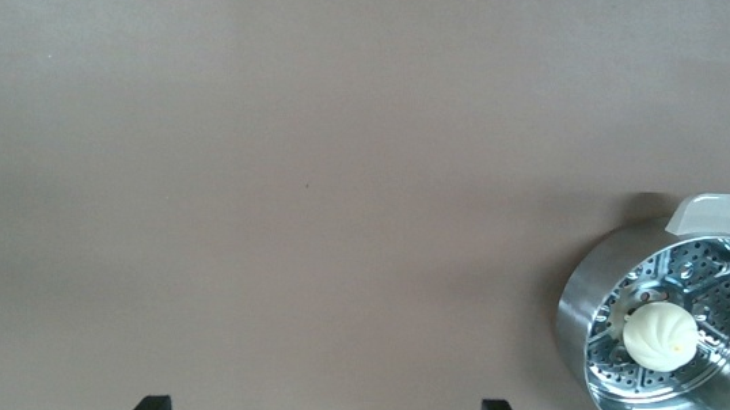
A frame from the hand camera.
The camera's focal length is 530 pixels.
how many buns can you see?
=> just one
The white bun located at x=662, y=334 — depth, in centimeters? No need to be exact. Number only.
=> 57
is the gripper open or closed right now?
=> it looks open, with its two dark tips well apart.
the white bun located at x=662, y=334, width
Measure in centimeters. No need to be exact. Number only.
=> 8
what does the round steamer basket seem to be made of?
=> shiny metal, probably stainless steel
